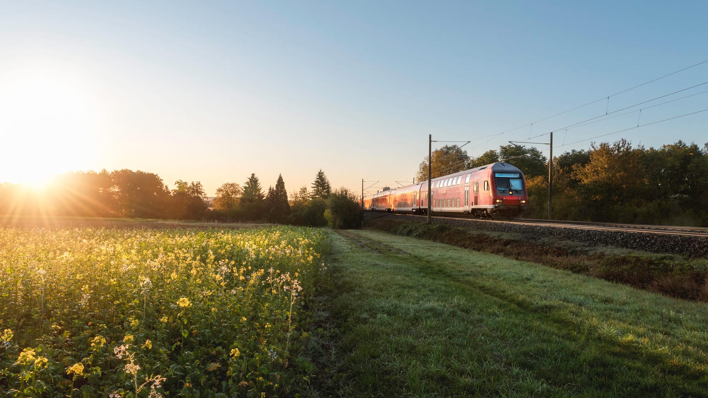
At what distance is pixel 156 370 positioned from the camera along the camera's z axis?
131 inches

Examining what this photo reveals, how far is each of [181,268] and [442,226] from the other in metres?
21.2

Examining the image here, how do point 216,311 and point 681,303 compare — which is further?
point 681,303

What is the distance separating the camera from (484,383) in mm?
4312

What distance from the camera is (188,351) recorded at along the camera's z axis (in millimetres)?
3689

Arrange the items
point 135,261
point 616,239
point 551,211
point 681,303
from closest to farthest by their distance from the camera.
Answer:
point 135,261 → point 681,303 → point 616,239 → point 551,211

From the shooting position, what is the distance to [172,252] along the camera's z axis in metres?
8.63

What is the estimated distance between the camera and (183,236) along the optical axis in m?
12.7

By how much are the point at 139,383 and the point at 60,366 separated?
29.9 inches

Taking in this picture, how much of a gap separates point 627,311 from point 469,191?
20643mm

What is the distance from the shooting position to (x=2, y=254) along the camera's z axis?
22.6 feet

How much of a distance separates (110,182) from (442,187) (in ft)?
232

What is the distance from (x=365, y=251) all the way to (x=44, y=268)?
13729 millimetres

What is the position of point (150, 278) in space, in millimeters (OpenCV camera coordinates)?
(-2954, 1154, 5359)

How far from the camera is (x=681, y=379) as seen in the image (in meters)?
4.41

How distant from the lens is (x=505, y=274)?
11.1 metres

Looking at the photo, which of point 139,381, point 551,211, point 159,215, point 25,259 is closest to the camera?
point 139,381

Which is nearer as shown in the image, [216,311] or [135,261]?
[216,311]

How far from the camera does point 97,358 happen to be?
354cm

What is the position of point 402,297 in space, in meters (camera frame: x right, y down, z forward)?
(1.05, 2.13, 7.95)

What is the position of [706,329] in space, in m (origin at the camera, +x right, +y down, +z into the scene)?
(5.87, 2.18, 6.15)

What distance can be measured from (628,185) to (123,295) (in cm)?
3789

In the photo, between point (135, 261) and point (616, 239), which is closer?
point (135, 261)
